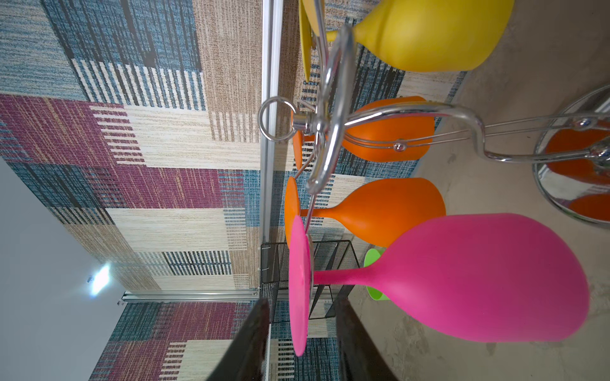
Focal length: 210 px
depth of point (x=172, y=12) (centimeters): 34
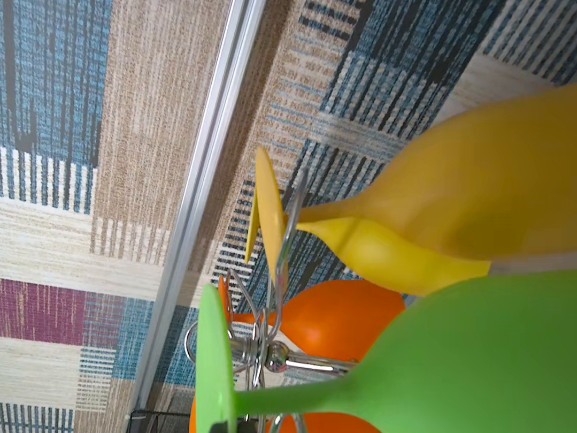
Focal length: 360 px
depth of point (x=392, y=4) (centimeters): 42
